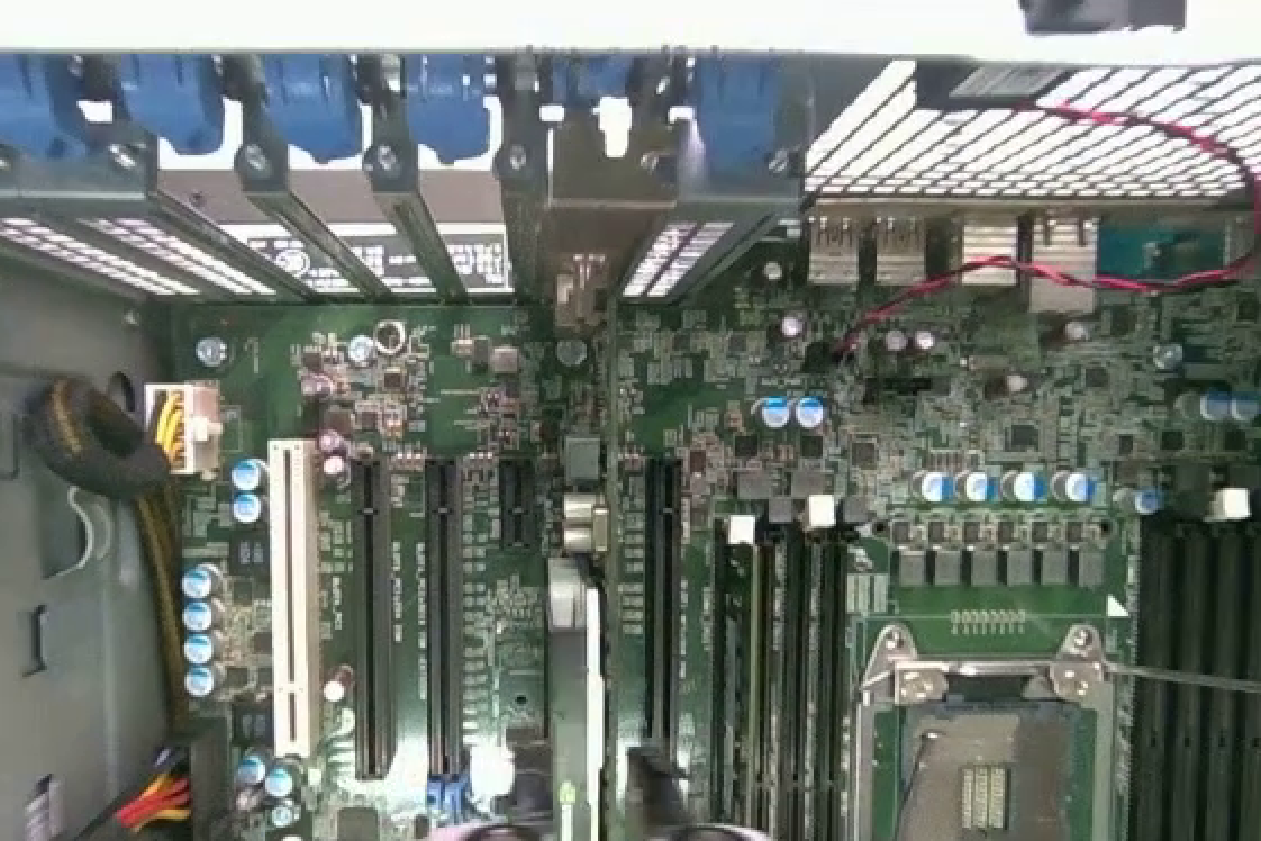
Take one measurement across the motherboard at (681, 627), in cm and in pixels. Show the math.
Real span: about 30.2 cm
Edges: (185, 648), (1249, 604)
Span in the image = sqrt((1249 - 185)^2 + (648 - 604)^2) = 1065 px
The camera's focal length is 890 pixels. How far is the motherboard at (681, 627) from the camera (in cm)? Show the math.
Distance from the camera = focal length * real span / span in the image = 890 * 30.2 / 1065 = 25.2 cm
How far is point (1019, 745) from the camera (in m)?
0.255
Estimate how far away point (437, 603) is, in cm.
24.8
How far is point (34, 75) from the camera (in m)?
0.122
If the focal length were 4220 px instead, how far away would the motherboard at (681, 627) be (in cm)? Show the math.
Distance from the camera = focal length * real span / span in the image = 4220 * 30.2 / 1065 = 119.7 cm
